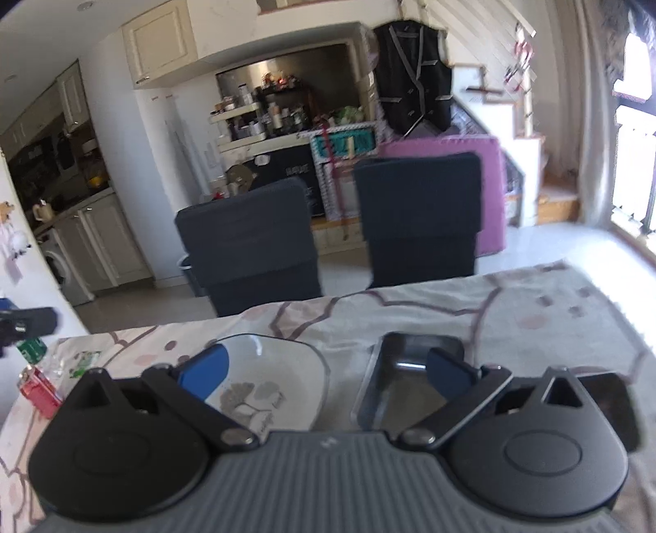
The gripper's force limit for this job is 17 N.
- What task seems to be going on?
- A gripper is reaching over a plate and a metal tray, perhaps to move things on or off them.
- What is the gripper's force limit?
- 17 N
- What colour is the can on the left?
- Red
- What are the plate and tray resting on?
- A table with a patterned cloth
- What's the distance to the spot at pixel (533, 312) from the camera position? Give it in m.
- Approximately 0.335 meters
